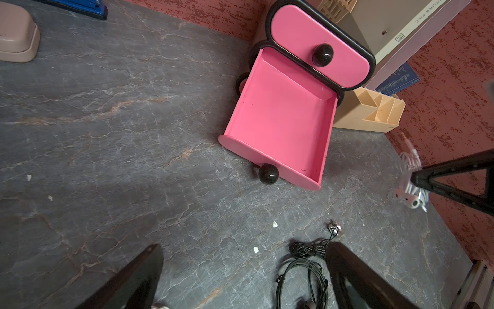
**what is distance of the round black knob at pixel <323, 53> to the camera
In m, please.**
0.257 m

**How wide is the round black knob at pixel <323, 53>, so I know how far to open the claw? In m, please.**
0.029 m

